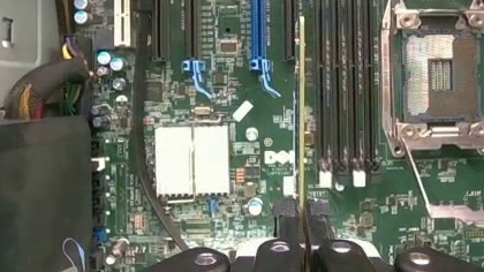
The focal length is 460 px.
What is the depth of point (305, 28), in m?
0.290
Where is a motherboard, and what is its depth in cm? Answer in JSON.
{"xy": [202, 23], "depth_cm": 28.6}
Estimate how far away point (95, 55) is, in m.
0.278
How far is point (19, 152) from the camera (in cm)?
18.2
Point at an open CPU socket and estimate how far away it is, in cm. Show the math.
Position in the image: (445, 70)
Opposite edges: (424, 10), (473, 222)
Apparent span = sqrt((473 - 424)**2 + (222 - 10)**2) = 218 px
True span ~ 13.1 cm
Depth = focal length * true span / apparent span = 460 * 13.1 / 218 = 27.6 cm
